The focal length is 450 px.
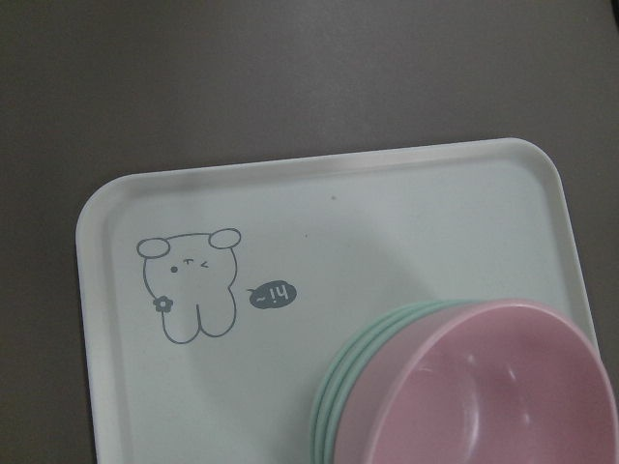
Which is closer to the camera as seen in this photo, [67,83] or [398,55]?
[67,83]

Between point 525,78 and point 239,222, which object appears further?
point 525,78

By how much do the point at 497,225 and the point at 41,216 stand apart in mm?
285

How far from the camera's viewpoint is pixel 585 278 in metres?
0.313

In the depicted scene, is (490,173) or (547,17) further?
(547,17)

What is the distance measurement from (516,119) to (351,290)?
175 millimetres

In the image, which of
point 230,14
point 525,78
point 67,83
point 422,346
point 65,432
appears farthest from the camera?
point 525,78

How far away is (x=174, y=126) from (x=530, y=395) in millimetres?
255

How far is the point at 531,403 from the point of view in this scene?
0.239 metres

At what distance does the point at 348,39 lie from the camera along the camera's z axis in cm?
30.8

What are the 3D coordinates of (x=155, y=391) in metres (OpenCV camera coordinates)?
(-0.087, 0.088, 0.252)

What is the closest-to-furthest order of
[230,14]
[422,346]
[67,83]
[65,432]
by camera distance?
[422,346] → [65,432] → [67,83] → [230,14]

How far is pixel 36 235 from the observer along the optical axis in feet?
0.833

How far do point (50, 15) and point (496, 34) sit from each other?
0.302m

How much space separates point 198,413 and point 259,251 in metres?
0.098

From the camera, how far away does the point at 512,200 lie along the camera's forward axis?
0.311 metres

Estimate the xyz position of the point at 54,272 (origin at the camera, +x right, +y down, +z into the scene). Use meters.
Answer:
(-0.144, 0.021, 0.253)

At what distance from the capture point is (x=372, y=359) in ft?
0.607

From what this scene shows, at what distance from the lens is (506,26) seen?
33.3 centimetres

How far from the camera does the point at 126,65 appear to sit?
10.94 inches

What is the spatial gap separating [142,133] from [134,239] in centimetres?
6.5

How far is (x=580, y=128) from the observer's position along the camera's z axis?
0.332 m

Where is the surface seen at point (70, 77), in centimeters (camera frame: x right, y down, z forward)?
(-14.5, -9.5, 27.1)
